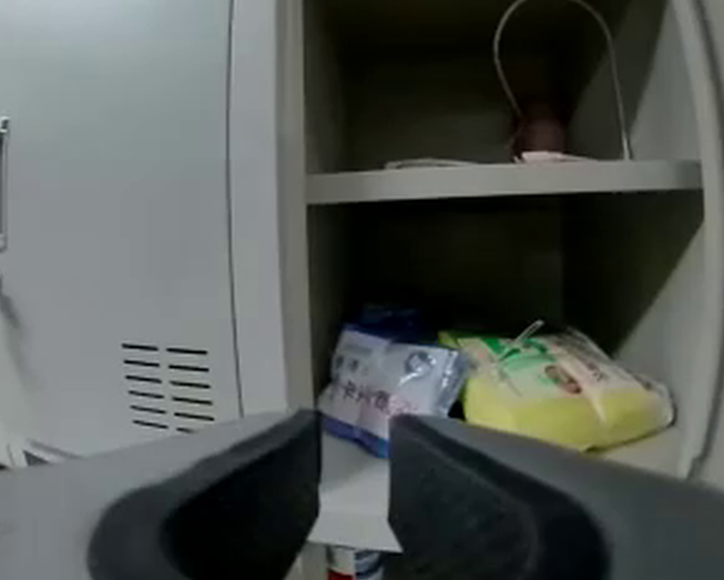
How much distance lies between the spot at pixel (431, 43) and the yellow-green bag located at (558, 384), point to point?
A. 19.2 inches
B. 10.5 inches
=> A
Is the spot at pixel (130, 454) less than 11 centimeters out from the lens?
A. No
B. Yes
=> B
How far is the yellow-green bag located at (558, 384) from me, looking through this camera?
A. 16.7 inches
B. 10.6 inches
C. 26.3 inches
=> B
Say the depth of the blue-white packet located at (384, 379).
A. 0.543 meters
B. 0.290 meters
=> B
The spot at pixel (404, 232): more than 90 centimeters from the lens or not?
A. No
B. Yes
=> A
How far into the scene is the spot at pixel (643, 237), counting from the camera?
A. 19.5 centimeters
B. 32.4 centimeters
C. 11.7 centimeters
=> B
